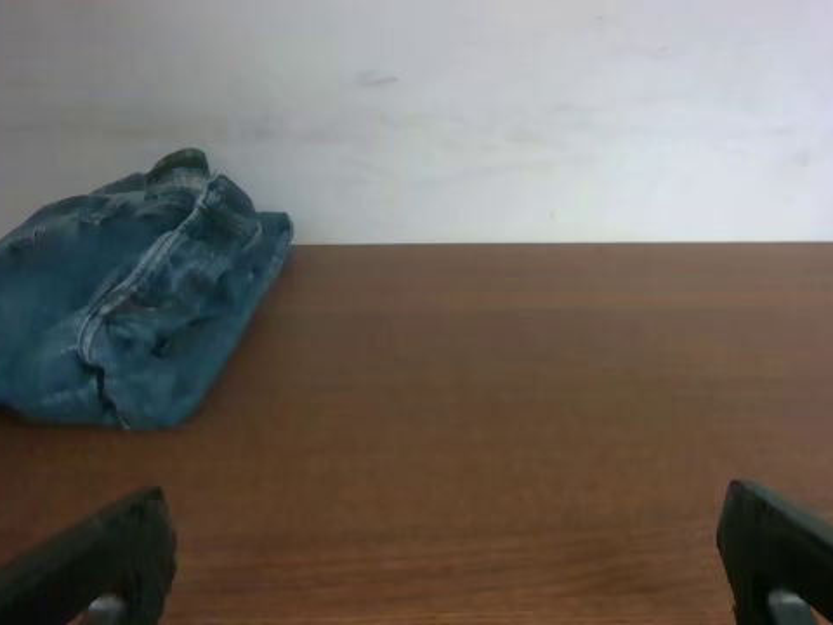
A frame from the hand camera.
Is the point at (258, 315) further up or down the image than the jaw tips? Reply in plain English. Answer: The point at (258, 315) is further up in the image.
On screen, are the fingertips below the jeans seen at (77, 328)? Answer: Yes.
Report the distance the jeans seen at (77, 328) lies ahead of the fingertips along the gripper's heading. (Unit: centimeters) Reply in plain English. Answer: It's 21.6 cm.
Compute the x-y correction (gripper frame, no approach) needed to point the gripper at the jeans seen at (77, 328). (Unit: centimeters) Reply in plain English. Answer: Go 21.8 cm to the left and 7.8 cm down.
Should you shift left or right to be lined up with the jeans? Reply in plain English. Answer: For the jeans, it's left.
